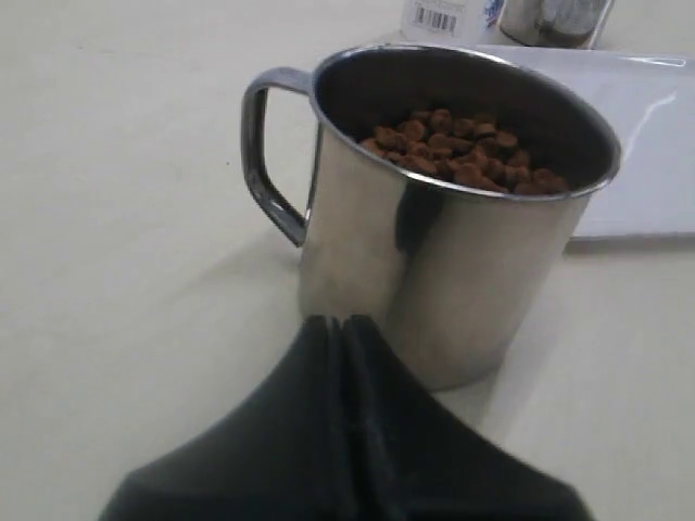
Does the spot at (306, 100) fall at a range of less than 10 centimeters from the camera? No
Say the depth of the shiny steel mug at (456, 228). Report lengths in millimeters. 128 millimeters
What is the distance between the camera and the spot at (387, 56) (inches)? 6.9 inches
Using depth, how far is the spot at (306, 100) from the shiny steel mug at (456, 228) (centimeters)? 19.6 centimeters
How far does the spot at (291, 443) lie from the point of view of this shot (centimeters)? 6.6 centimeters
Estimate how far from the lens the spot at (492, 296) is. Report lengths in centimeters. 14.7 centimeters
